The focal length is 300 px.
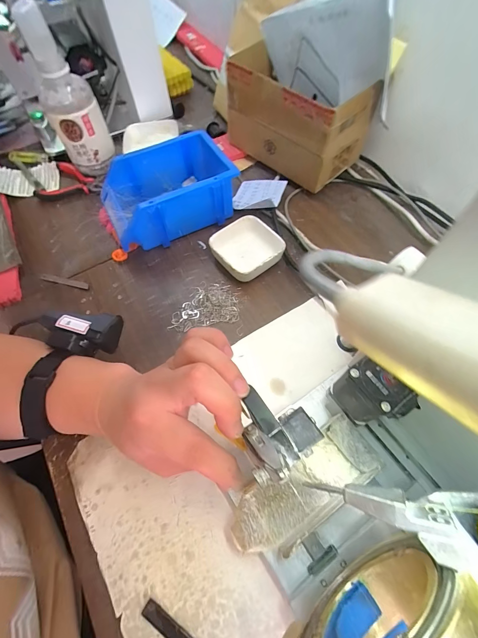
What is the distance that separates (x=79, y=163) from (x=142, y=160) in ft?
0.496

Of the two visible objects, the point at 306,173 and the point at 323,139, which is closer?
the point at 323,139

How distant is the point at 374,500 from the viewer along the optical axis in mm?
138

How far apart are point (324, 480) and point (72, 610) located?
0.275m

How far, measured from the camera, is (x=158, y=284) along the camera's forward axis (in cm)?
41.0

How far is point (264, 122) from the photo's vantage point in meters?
0.450

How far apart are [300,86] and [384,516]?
588 mm

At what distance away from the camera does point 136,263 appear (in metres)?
0.427

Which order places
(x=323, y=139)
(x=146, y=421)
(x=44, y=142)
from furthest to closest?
(x=44, y=142)
(x=323, y=139)
(x=146, y=421)

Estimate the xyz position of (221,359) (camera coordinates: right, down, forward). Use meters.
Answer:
(-0.012, 0.027, 0.195)

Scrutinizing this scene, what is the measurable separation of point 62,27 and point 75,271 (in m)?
0.504

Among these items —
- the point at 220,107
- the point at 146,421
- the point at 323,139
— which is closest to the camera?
the point at 146,421

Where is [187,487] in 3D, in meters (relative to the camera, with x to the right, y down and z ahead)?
(-0.051, 0.165, 0.291)

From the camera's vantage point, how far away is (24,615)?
0.246 meters

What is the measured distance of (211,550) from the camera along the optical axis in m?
0.268

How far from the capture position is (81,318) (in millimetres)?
306

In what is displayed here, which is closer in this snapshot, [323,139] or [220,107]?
[323,139]

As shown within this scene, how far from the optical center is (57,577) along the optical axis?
290 millimetres

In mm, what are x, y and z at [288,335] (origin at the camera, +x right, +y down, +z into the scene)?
(61, 20, 361)

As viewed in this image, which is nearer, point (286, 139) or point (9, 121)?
point (286, 139)

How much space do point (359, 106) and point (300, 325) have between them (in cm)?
30.4

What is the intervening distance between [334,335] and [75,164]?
509 millimetres

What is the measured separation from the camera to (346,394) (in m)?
0.247
